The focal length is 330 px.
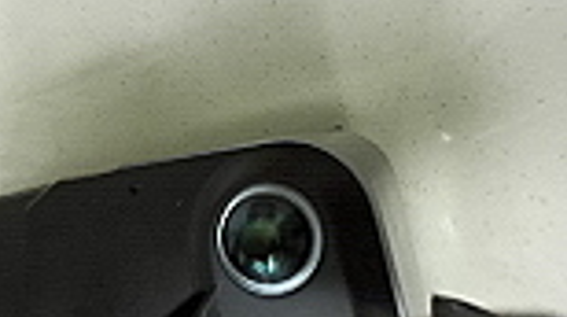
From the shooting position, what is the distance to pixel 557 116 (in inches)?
14.69

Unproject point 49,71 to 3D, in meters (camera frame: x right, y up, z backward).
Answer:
(-0.408, 0.152, -0.566)

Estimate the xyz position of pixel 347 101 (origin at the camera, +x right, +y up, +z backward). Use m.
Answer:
(0.083, 0.074, -0.432)

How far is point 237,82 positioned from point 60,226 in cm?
32.0

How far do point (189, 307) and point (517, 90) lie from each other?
42.4 centimetres

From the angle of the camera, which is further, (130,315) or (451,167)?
(451,167)

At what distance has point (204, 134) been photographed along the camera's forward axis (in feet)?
1.578

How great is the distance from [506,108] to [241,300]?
0.376 meters

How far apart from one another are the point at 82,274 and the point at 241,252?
0.351 feet

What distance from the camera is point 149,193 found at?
19.1 centimetres

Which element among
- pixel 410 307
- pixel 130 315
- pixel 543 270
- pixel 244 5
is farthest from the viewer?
pixel 244 5

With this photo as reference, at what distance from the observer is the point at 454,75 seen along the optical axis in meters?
0.403

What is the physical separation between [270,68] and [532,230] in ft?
1.214

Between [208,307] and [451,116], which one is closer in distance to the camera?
[208,307]

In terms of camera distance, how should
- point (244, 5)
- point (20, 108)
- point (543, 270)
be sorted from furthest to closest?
1. point (20, 108)
2. point (244, 5)
3. point (543, 270)

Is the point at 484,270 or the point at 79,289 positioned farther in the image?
the point at 484,270

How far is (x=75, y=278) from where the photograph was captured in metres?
0.195

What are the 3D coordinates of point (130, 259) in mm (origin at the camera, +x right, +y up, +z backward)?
(-87, -58, -187)

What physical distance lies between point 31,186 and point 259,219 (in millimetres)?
579

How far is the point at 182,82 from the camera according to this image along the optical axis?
50.0cm

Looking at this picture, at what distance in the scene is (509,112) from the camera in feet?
1.261

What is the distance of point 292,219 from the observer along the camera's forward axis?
15.7 centimetres

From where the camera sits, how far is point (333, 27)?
44.8 centimetres
